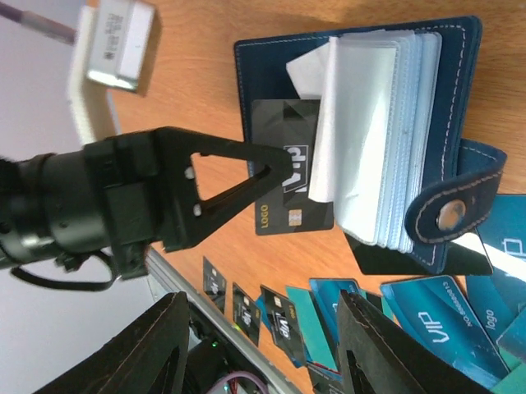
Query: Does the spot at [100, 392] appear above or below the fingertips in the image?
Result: Below
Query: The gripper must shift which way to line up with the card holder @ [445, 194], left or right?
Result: Right
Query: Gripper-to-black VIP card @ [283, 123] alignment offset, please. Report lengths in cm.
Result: 1.2cm to the right, 2.6cm up
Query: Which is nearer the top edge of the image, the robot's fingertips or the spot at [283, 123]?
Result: The spot at [283, 123]
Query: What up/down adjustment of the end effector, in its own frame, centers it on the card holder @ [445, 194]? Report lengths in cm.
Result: 3.0cm up
